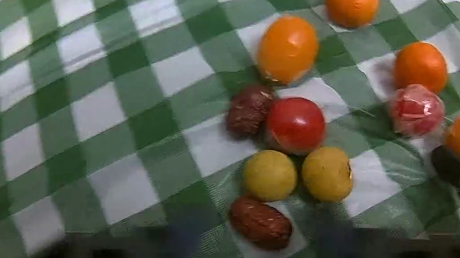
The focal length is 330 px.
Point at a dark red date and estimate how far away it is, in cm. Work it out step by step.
Position in the image: (259, 224)
Edge pixels: (230, 206), (289, 241)
Size in the image = √((289 − 230)² + (241 − 206)²) = 69 px
Actual size ≈ 3.3 cm
Distance from the camera = focal length × actual size ÷ size in the image = 330 × 3.3 ÷ 69 = 15.8 cm
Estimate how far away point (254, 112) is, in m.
0.175
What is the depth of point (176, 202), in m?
0.167
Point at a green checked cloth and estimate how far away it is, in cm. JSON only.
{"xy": [93, 8], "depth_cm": 22.6}
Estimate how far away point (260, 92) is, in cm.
17.9
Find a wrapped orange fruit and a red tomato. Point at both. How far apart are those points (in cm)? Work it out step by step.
Wrapped orange fruit: at (287, 49), depth ≈ 18.1 cm
Red tomato: at (295, 125), depth ≈ 16.5 cm
Offset across the image ≈ 4.2 cm
Depth offset = 18.1 − 16.5 = 1.6 cm
Straight-line distance = √(offset across the image² + depth offset²) = √(4.2² + 1.6²) = 4.5 cm
